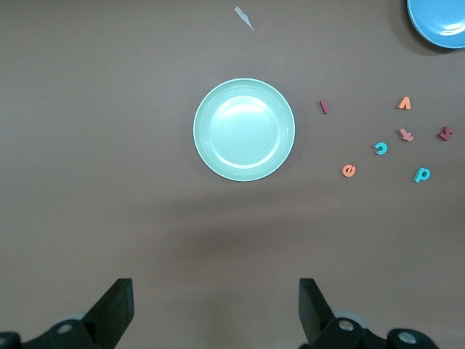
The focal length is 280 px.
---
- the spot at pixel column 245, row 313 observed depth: 0.63 m
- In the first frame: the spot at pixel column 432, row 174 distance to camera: 0.59 m
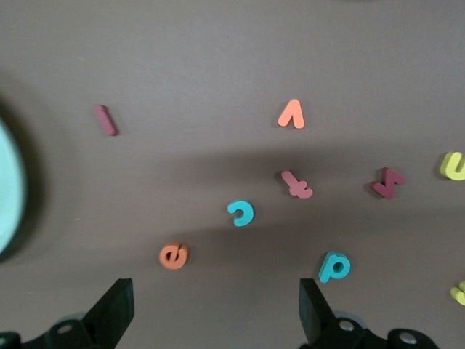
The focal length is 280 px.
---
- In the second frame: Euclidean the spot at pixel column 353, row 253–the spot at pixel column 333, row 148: 0.11 m
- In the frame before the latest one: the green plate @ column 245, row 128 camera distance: 0.56 m
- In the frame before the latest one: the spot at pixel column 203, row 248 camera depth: 0.61 m
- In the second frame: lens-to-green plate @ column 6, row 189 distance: 0.25 m
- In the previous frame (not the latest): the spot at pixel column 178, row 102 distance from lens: 0.56 m
